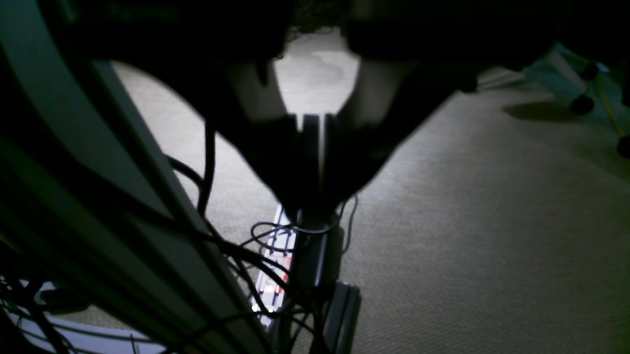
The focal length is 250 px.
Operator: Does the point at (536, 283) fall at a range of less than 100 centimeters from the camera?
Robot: yes
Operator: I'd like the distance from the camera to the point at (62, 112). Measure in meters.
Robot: 0.094 meters
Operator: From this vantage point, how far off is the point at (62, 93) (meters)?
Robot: 0.094 meters
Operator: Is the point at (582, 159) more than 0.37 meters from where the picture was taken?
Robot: yes
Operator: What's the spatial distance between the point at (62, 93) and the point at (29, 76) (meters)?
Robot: 0.013 meters
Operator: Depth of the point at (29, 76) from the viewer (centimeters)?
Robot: 8.1 centimeters
